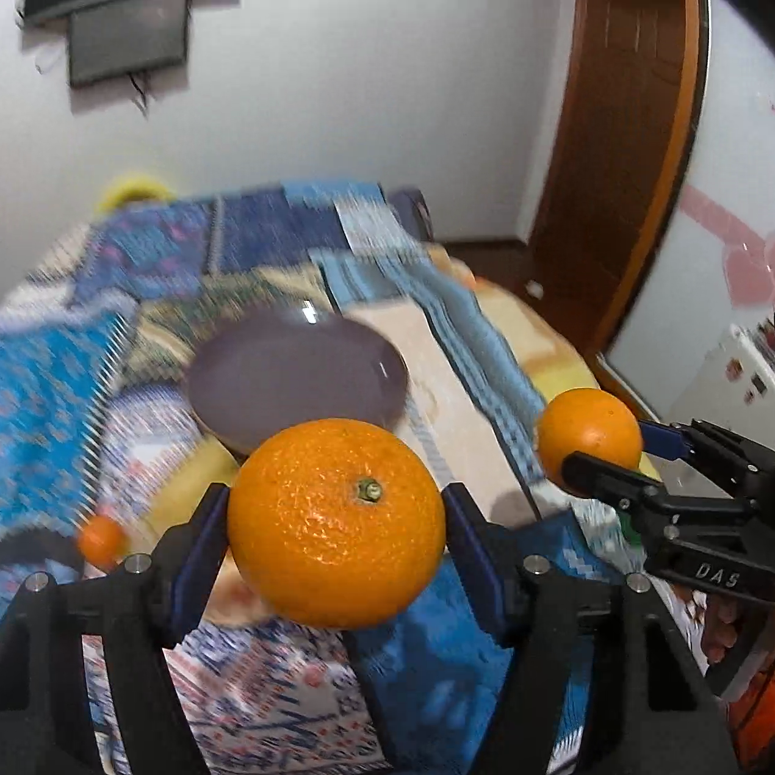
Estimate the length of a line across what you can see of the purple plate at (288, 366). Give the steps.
Physical size: about 19.4 cm
Edge pixels: (186, 394), (400, 355)
Apparent size = sqrt((400 - 186)^2 + (394 - 355)^2) = 218 px
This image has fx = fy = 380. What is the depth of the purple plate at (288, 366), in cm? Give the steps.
Distance = focal length * physical size / apparent size = 380 * 19.4 / 218 = 33.8 cm
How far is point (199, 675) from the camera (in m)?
0.16
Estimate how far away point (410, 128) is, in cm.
130.4
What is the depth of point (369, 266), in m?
0.51
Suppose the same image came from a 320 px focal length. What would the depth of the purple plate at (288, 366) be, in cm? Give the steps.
Distance = focal length * physical size / apparent size = 320 * 19.4 / 218 = 28.5 cm
